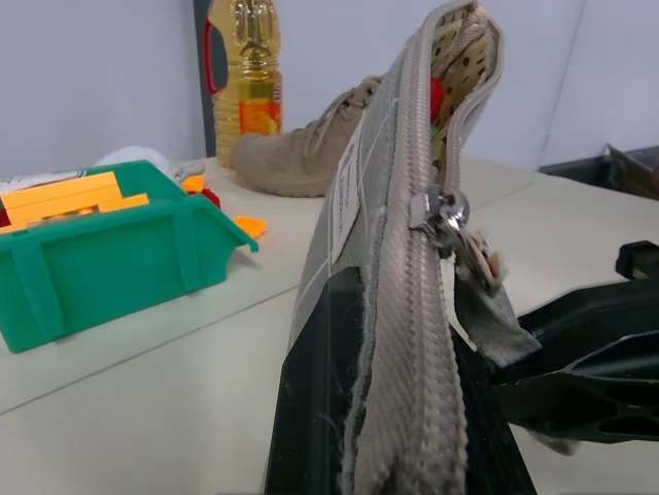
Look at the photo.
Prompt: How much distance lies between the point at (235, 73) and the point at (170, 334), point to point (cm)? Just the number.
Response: 39.7

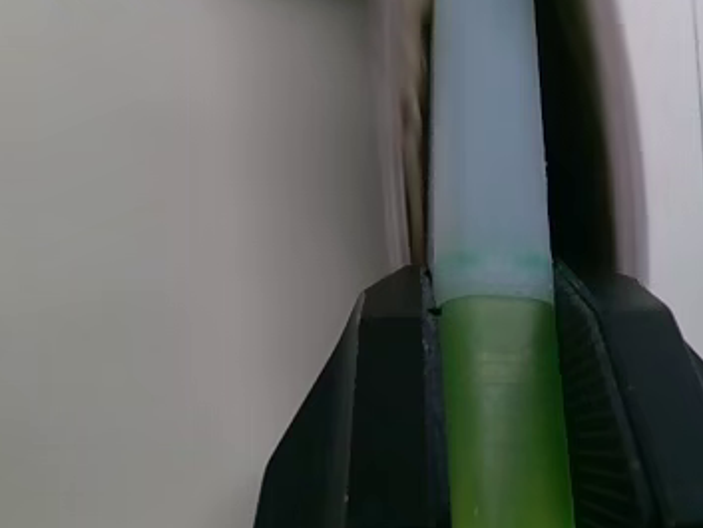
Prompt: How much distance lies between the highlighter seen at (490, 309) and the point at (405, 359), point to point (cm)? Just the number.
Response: 1.8

